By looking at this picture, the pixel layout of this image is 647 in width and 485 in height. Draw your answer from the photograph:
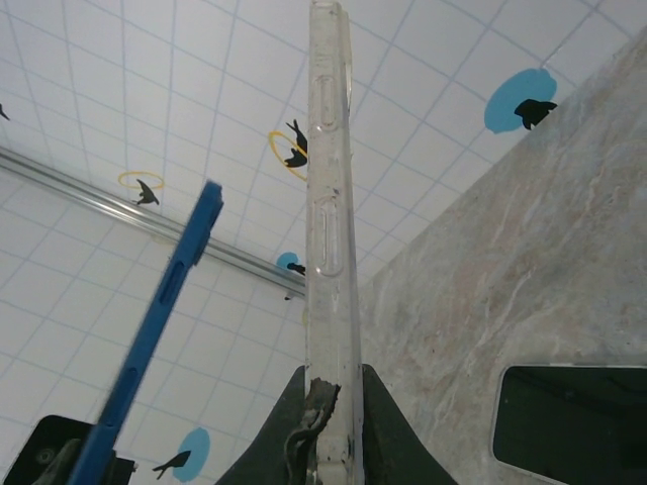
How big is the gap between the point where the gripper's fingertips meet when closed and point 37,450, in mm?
199

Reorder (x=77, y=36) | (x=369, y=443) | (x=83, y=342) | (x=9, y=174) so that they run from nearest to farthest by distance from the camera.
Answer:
(x=369, y=443) → (x=77, y=36) → (x=83, y=342) → (x=9, y=174)

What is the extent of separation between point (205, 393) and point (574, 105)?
708mm

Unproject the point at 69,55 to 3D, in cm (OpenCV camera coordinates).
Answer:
(-37.3, -27.2, 56.5)

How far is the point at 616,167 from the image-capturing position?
31.1cm

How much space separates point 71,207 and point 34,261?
0.424ft

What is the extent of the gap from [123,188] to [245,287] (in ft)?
1.032

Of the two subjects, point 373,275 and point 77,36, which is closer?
point 77,36

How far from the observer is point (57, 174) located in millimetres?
784

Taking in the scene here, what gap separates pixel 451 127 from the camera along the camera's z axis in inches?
19.90

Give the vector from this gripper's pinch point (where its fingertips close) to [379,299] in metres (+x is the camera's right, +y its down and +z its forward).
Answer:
(0.090, 0.065, 0.604)

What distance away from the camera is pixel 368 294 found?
2.537 feet

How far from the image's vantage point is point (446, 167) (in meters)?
0.555

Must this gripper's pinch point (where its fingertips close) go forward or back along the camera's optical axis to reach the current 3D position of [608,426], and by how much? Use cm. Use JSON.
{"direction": "forward", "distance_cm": 12.5}

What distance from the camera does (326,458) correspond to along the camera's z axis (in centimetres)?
6.9

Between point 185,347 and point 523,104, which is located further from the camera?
point 185,347

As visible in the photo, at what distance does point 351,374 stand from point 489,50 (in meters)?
0.448

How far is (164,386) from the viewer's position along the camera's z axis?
702 millimetres

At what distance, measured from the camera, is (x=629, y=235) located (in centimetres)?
27.4

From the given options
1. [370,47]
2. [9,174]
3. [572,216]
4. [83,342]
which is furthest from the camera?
[9,174]

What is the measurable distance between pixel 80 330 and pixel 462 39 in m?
0.744

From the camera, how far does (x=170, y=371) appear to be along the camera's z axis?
2.353ft

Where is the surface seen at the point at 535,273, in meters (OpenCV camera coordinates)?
(0.184, 0.027, 0.348)

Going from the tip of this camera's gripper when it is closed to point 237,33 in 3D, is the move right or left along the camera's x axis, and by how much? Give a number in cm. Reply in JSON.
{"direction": "left", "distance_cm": 11.2}

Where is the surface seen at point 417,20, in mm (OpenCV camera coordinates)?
(95, -236, 417)

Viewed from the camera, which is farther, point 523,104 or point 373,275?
point 373,275

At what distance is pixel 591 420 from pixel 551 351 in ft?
0.230
